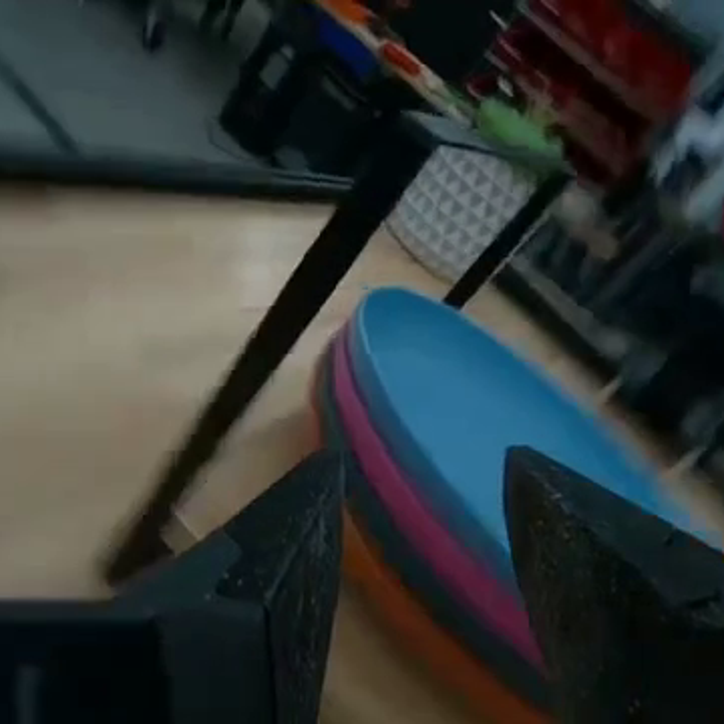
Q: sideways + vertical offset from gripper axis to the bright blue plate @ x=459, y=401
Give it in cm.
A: right: 2.9cm, down: 6.2cm
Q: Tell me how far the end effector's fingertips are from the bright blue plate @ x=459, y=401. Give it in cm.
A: 19.4cm
